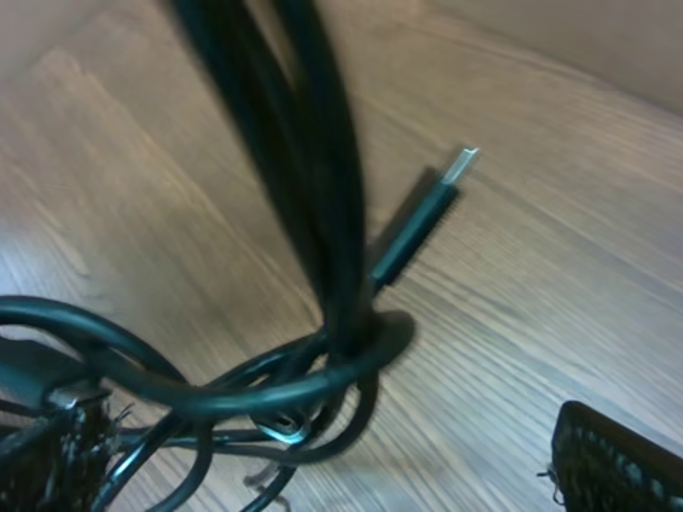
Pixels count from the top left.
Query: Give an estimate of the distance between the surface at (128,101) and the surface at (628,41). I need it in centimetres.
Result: 62.3 centimetres
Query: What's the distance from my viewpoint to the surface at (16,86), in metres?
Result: 0.759 metres
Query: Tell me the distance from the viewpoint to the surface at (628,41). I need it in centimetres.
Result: 42.9 centimetres
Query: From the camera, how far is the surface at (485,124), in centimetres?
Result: 49.1 centimetres
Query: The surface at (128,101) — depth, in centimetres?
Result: 66.3 centimetres
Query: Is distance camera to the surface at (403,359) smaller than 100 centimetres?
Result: yes
